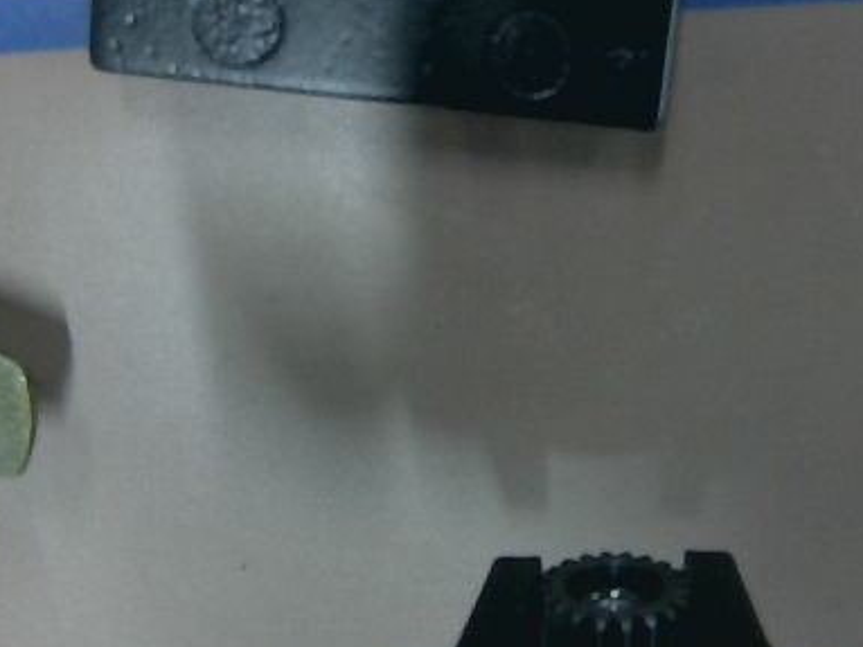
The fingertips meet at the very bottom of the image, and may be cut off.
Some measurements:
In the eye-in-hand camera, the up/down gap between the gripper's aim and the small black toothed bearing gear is 1.2 cm up.
